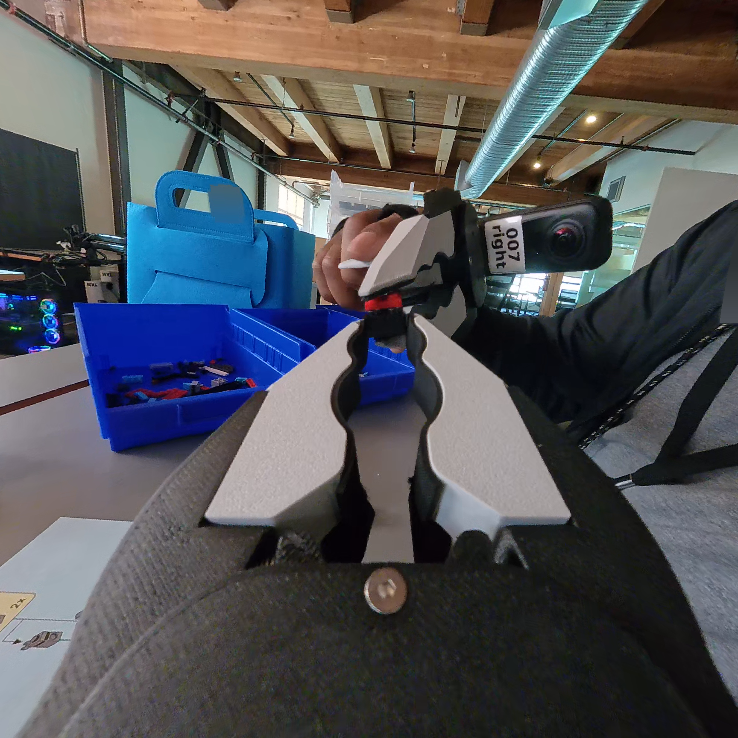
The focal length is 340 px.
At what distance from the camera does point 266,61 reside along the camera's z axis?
11.017ft

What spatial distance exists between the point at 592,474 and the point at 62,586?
0.983ft

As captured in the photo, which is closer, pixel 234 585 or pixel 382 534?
pixel 234 585

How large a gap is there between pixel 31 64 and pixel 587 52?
5004 millimetres

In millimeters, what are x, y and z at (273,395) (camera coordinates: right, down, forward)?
(-25, 7, 94)

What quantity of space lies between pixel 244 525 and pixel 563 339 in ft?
1.386

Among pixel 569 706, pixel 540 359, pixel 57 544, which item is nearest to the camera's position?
pixel 569 706

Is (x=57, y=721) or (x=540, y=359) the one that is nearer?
(x=57, y=721)

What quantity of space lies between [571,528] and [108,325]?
651 mm

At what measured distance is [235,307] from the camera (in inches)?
26.88

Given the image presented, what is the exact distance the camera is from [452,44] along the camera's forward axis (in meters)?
3.077

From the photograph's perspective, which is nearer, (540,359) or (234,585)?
(234,585)

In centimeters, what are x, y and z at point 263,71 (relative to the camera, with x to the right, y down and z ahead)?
(-109.6, -313.4, 358.5)

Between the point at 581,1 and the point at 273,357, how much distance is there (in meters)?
2.462

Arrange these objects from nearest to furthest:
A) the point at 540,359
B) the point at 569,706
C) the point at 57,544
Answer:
the point at 569,706
the point at 57,544
the point at 540,359

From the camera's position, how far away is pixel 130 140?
4.603m

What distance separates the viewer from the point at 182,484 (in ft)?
0.239

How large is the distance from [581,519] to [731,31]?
16.541 ft

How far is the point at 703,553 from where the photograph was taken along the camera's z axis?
0.203 meters

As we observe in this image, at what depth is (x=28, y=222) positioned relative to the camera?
139.53 inches

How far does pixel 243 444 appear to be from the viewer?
0.266 ft

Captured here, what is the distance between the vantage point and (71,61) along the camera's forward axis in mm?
3790

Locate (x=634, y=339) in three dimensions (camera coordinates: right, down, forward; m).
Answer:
(0.274, -0.030, 0.339)
